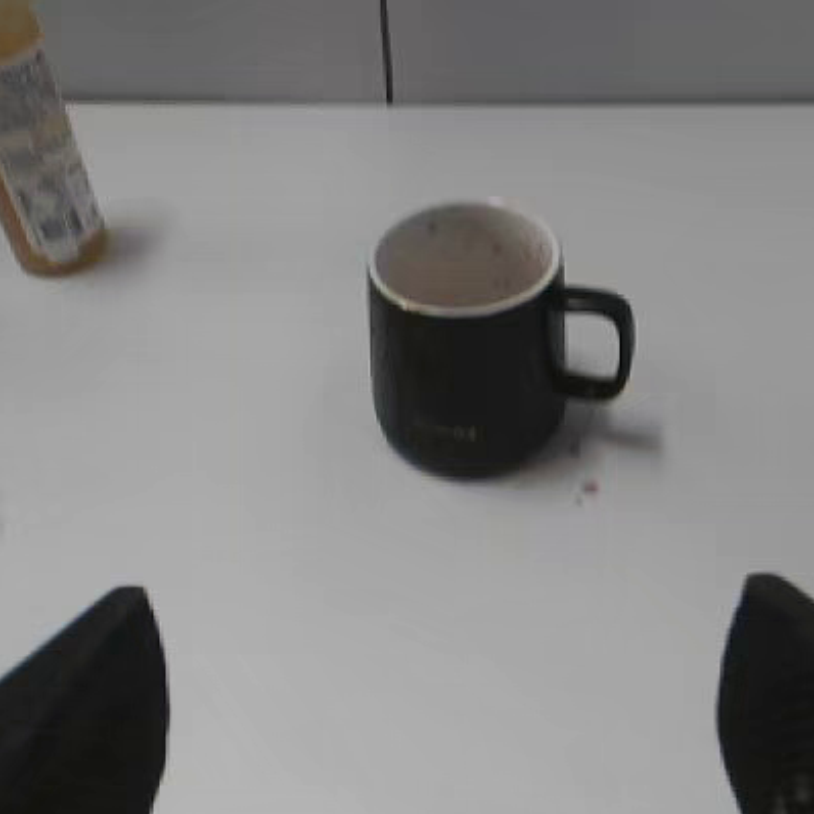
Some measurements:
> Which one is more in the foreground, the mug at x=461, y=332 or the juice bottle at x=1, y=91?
the mug
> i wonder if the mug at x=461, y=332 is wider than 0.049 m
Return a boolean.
true
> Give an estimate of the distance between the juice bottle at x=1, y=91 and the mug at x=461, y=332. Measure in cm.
roughly 26.7 cm
